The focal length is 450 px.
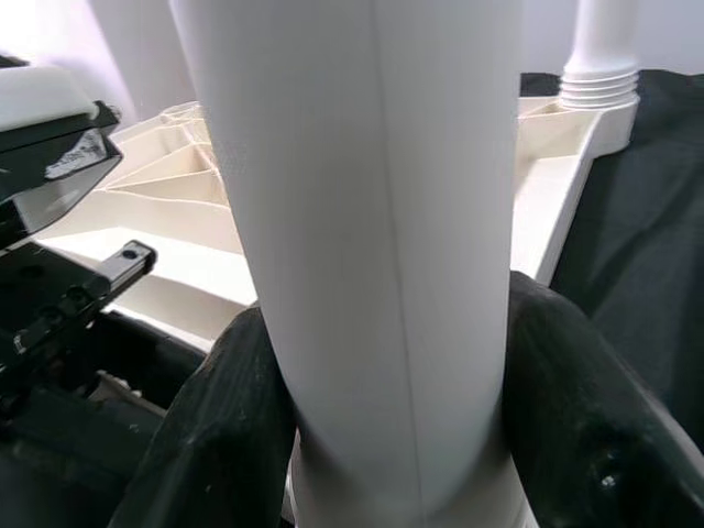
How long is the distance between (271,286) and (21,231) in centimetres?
9.7

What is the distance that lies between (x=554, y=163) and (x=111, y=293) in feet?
0.98

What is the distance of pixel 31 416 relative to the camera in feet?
0.35

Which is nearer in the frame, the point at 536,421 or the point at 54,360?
the point at 536,421

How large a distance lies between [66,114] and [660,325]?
0.839 ft

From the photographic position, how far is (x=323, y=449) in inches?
2.57

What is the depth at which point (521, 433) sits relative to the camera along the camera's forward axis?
0.06 m

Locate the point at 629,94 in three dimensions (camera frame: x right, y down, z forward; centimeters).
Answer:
(19.5, -11.6, 31.3)

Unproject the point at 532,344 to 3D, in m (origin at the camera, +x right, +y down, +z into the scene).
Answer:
(0.026, 0.013, 0.064)

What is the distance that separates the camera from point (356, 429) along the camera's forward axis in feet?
0.20

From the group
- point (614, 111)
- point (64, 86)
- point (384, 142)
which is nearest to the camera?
point (384, 142)

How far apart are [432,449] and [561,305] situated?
0.098ft

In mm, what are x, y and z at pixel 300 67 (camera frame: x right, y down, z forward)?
(-6, -20, 47)

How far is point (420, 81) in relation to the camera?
0.05m

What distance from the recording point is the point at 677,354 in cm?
20.2

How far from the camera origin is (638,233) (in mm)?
282

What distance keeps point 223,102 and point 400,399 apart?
1.69 inches

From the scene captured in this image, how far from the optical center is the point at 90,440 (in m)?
0.10

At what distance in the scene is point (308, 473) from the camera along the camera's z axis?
0.07 meters

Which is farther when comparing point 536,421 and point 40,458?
point 40,458

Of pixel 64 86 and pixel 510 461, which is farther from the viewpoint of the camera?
pixel 64 86

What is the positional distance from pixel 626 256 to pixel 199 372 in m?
0.27

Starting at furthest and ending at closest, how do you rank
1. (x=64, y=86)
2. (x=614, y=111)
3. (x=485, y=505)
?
(x=614, y=111), (x=64, y=86), (x=485, y=505)
